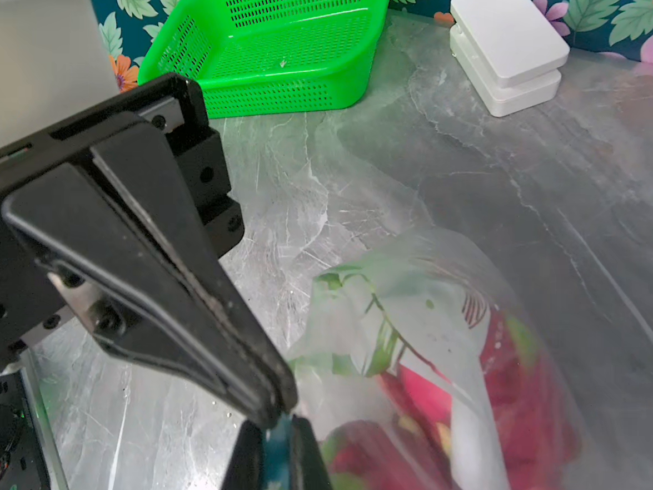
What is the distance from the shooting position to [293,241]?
17.58 inches

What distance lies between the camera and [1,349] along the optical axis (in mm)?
101

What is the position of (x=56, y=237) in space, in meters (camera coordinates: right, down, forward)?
(-0.063, -0.002, 0.078)

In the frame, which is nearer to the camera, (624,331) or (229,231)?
(229,231)

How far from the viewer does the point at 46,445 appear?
0.40 m

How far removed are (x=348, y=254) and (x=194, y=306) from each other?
34.2cm

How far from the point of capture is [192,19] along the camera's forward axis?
62.1 cm

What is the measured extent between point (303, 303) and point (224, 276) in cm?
32.2

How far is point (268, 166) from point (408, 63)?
23.4cm

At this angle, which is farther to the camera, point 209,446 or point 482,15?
point 482,15

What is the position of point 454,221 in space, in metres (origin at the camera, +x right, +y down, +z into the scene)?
(0.127, -0.024, 0.410)

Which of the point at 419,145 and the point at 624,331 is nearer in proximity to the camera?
the point at 624,331

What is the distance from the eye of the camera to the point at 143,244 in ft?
0.28

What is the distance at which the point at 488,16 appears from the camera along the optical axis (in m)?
0.44

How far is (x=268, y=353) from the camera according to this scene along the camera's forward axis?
0.09 metres

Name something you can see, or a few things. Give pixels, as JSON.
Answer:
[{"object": "bag", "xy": [435, 295]}]

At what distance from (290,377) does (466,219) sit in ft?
1.17

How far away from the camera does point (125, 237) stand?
8.4 centimetres
